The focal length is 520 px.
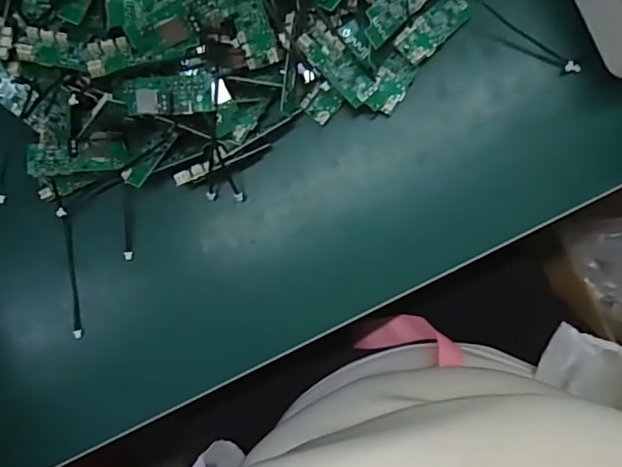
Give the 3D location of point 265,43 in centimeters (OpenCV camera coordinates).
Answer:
(-3.1, -12.9, 35.1)

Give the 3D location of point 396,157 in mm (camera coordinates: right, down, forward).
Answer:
(60, -54, 367)

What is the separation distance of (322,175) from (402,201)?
60 mm

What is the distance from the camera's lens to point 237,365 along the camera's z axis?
0.37 meters

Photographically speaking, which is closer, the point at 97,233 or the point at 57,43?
the point at 57,43

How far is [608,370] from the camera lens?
1.245ft

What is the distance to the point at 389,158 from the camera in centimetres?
36.7

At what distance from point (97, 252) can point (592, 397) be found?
1.259ft

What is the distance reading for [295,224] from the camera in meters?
0.38

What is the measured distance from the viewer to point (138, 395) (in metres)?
0.37

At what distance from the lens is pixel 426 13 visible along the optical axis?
0.36 metres

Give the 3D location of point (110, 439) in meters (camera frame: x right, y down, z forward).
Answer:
(-0.148, 0.152, 0.382)

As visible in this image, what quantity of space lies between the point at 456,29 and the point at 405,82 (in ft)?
0.17

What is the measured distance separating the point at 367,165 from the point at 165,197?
0.484 ft

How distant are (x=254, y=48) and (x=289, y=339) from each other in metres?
0.20

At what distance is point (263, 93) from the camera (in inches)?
14.34

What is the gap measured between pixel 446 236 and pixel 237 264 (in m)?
0.15

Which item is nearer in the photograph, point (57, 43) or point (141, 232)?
point (57, 43)

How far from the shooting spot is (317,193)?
37.5cm

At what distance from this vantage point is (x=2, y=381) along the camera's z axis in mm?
406
